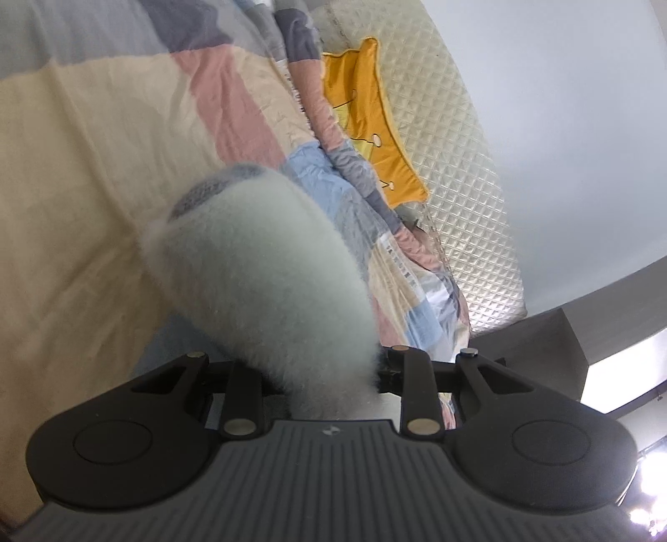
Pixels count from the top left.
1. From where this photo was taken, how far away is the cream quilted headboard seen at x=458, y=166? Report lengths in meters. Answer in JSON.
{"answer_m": 1.17}
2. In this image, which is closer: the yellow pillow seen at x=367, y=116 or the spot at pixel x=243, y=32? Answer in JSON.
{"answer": "spot at pixel x=243, y=32"}
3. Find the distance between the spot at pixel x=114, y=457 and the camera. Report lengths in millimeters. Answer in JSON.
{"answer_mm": 41}
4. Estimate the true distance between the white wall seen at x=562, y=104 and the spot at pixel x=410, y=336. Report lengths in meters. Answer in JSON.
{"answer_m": 1.27}
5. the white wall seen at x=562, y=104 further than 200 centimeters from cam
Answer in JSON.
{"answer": false}
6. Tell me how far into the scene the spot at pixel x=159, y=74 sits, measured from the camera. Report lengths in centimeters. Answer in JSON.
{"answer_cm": 27}
